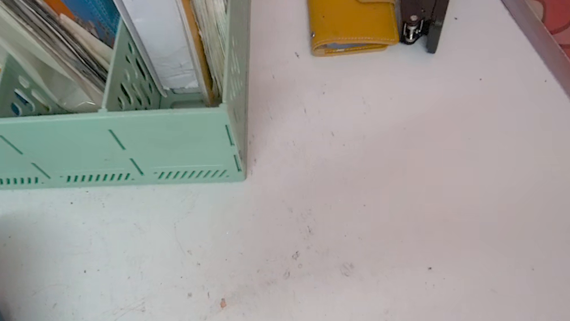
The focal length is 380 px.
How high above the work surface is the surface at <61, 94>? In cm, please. 4.3
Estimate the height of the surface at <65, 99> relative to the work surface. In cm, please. 3.8
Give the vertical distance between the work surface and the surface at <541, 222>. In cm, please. 0.0
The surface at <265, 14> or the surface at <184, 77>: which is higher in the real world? surface at <184, 77>
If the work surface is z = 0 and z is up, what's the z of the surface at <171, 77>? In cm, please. 2.9
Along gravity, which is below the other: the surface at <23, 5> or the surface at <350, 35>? surface at <350, 35>
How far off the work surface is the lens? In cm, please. 28.5
